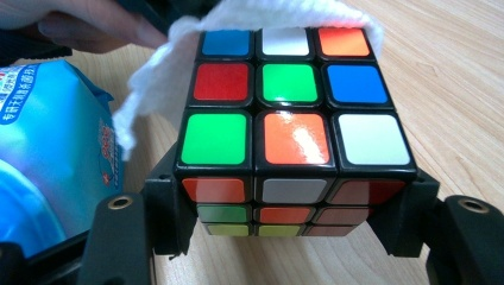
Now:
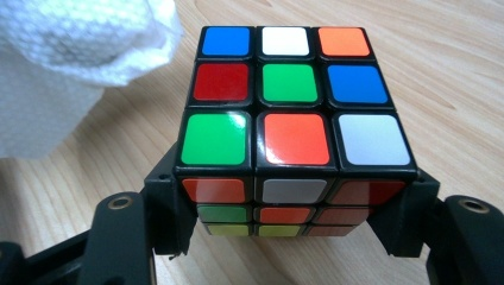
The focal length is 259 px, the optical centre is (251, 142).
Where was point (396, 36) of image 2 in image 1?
[494, 76]
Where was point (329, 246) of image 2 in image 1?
hidden
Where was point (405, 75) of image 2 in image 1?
[501, 114]
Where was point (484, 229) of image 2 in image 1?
on the gripper
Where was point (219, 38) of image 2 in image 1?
moved
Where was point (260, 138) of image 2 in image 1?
moved
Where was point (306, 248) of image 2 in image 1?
hidden
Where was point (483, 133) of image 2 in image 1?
out of view
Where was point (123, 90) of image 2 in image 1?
hidden
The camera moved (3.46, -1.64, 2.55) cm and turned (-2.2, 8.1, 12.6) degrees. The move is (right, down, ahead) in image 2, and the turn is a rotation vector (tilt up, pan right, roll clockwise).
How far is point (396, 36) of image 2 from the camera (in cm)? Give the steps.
Same point in image 1: (494, 76)
Lens distortion: small
With the camera's turn undone = (494, 76) rotated by (2.2, -8.1, -12.6) degrees = (417, 30)
Shift in x = 417 - 396 = 21 px
Pixels from centre = 417 - 251 = 166 px
Depth = (focal length · move right - pixels from centre · move ahead) / shift = (259 · 3.46 - 166 · 2.55) / 21 = (896.14 - 423.3) / 21 = 472.84 / 21 = 22.5 cm
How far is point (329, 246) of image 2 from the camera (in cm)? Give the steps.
Same point in image 1: hidden, so can't triangulate
Depth by eye ≈ 12.1 cm
